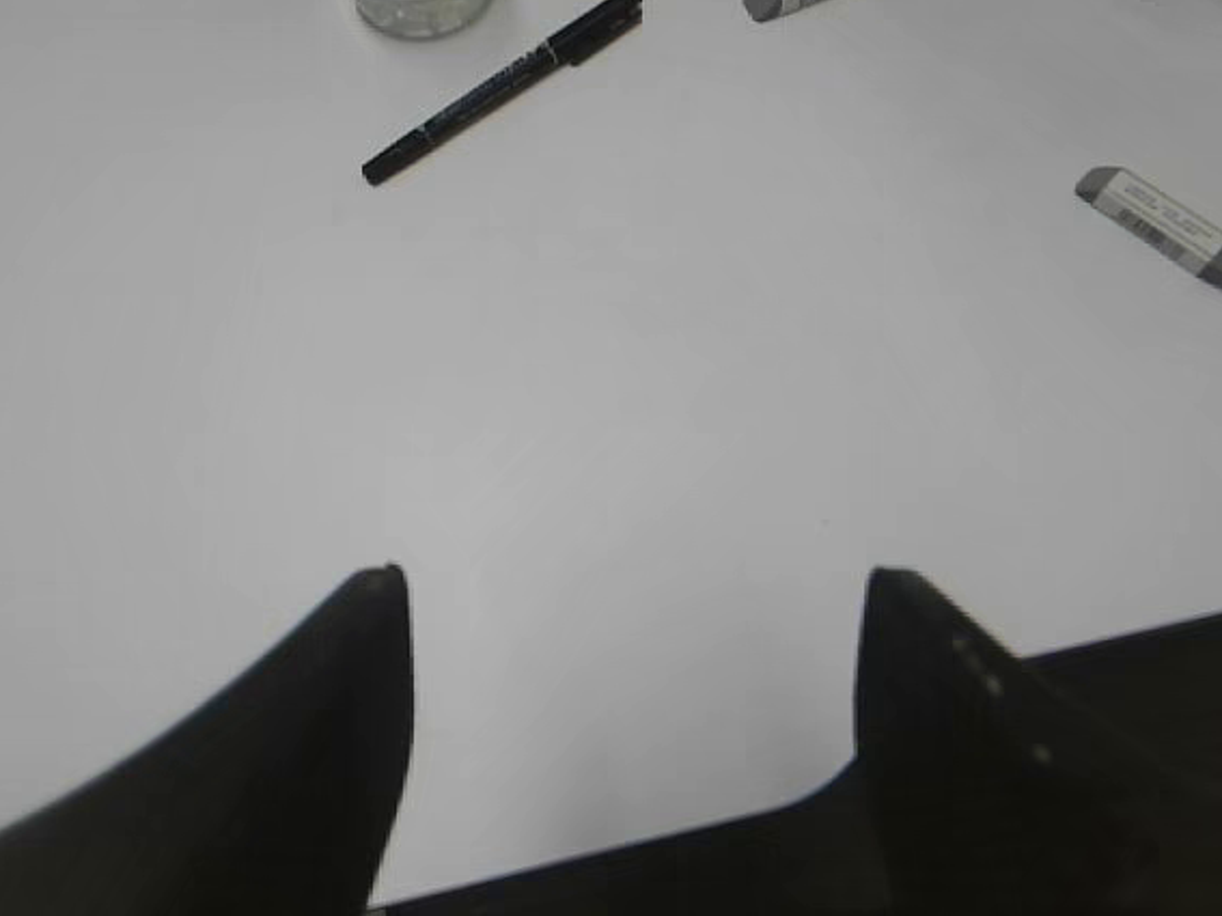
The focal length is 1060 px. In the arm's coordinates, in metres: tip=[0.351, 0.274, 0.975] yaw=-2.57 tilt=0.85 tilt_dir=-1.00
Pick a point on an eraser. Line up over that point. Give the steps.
Eraser: at (1164, 225)
Where the gripper would land: (610, 806)
Error right in the image: about 0.201 m
Error up in the image: about 0.200 m
Image right, in the arm's axes = (cos(yaw), sin(yaw)) = (cos(-2.57), sin(-2.57)) = (-0.841, -0.541)
Image up, in the arm's axes = (-sin(yaw), cos(yaw)) = (0.541, -0.841)
Move = error right * image right + error up * image up = 0.201 * (-0.841, -0.541) + 0.200 * (0.541, -0.841) = (-0.061, -0.277) m
Target = tip + move = (0.351, 0.274) + (-0.061, -0.277) = (0.290, -0.003) m
Length of the move = sqrt((-0.061)^2 + (-0.277)^2) = 0.284 m
Lined up before the move (within 0.02 m)? 0.284 >= 0.02, so no
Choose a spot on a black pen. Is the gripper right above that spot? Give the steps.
Black pen: at (615, 16)
Where the gripper would land: (610, 806)
Error right in the image: about -0.001 m
Error up in the image: about 0.303 m
Image right, in the arm's axes = (cos(yaw), sin(yaw)) = (cos(-2.57), sin(-2.57)) = (-0.841, -0.541)
Image up, in the arm's axes = (-sin(yaw), cos(yaw)) = (0.541, -0.841)
Move = error right * image right + error up * image up = -0.001 * (-0.841, -0.541) + 0.303 * (0.541, -0.841) = (0.165, -0.254) m
Target = tip + move = (0.351, 0.274) + (0.165, -0.254) = (0.516, 0.020) m
Length of the move = sqrt(0.165^2 + (-0.254)^2) = 0.303 m
Lined up (within 0.02 m)? 0.303 >= 0.02, so no
